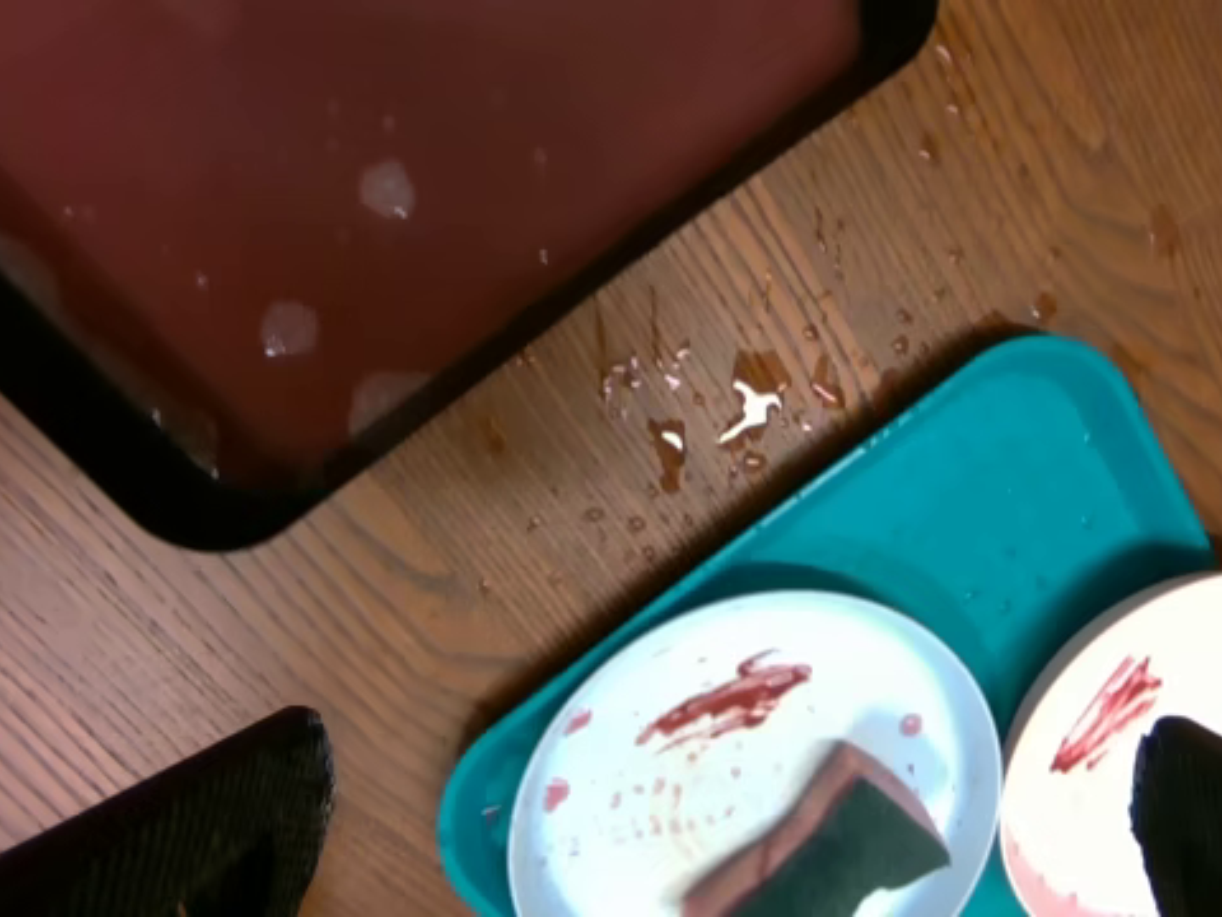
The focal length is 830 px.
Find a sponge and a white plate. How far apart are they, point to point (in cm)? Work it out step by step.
Sponge: pixel (851, 844), depth: about 30.4 cm
White plate: pixel (637, 813), depth: about 30.8 cm
Gap in the image plane: about 8.0 cm
Depth gap = 30.8 - 30.4 = 0.4 cm
Total distance = sqrt(gap in the image plane^2 + depth gap^2) = sqrt(8.0^2 + 0.4^2) = 8.0 cm
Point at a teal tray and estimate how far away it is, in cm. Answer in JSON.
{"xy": [999, 518], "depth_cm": 32.1}
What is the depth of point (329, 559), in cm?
26.8
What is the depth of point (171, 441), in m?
0.244
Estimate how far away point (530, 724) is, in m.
0.284
